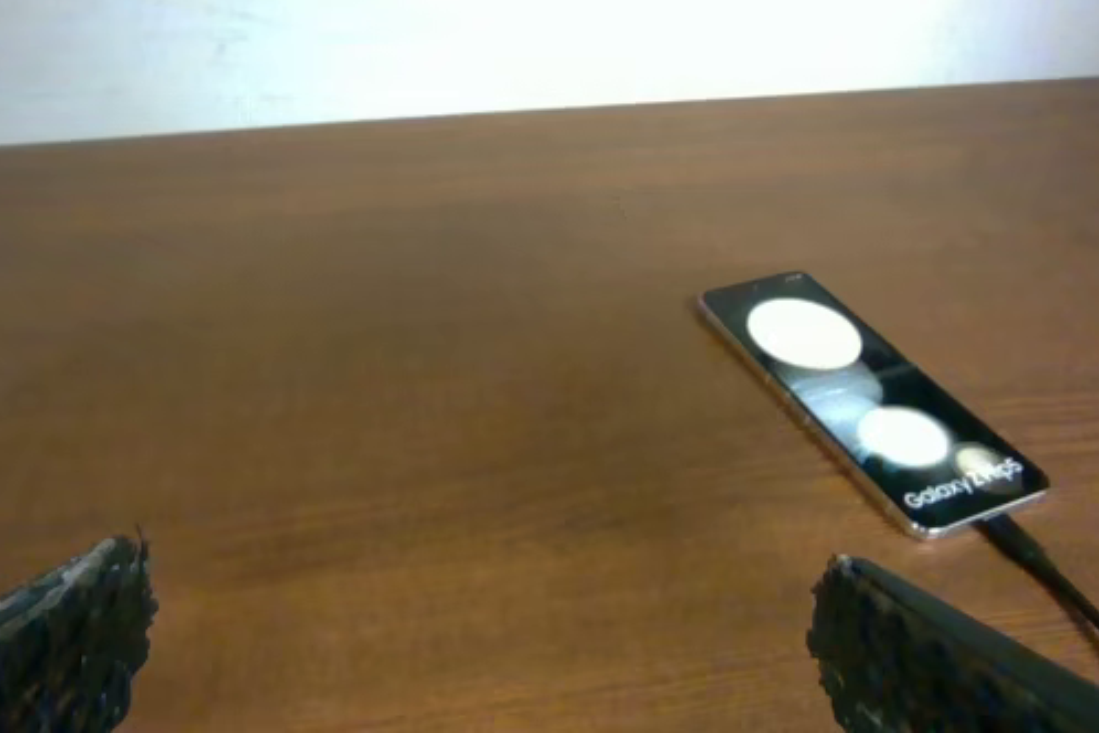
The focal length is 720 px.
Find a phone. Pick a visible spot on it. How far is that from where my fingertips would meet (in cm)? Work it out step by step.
Where the fingertips would meet: pixel (489, 590), depth ≈ 9.5 cm
Phone: pixel (939, 469), depth ≈ 29.9 cm
Ahead = object depth - fingertip depth = 29.9 - 9.5 = 20.4 cm
Right of the fingertips ≈ 18.7 cm
Down from the fingertips ≈ 2.2 cm
Distance = √(ahead² + right² + down²) = √(20.4² + 18.7² + 2.2²) = 27.8 cm
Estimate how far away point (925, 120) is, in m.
0.60
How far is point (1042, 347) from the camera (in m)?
0.37
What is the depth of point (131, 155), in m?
0.54
